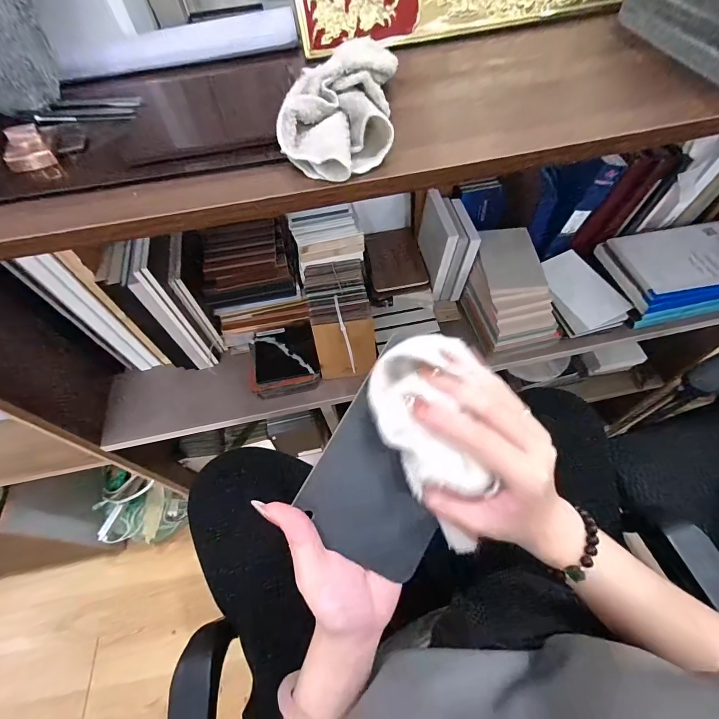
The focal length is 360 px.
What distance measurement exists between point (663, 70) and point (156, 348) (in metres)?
0.745

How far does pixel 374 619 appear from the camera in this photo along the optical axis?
9.58 inches

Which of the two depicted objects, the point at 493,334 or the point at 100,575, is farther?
the point at 100,575

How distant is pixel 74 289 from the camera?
49.9cm

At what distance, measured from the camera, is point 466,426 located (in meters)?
0.227

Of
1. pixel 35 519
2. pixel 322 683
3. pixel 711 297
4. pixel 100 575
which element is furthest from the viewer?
pixel 100 575

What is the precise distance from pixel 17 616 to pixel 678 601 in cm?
134.3

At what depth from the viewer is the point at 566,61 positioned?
0.380 meters

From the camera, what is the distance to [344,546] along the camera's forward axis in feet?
0.815

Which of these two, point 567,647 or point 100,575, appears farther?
point 100,575

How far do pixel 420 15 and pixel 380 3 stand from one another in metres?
0.046

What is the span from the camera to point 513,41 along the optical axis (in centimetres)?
40.7

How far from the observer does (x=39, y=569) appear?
96.8cm

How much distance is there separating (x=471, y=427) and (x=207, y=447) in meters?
0.727

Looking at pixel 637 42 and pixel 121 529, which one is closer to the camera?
pixel 637 42

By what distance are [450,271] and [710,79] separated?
0.342 m

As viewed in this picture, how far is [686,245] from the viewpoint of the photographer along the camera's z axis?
596mm

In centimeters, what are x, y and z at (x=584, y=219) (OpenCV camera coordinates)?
(38.3, -23.8, 61.4)

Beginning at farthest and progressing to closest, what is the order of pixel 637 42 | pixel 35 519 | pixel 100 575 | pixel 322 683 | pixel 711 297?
pixel 100 575
pixel 35 519
pixel 711 297
pixel 637 42
pixel 322 683

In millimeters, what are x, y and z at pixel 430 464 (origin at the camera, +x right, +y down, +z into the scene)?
(44, 64, 221)

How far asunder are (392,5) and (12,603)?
4.774ft

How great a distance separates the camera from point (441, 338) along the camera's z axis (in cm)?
26.2

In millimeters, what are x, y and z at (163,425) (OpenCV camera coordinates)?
(-326, 111, 615)
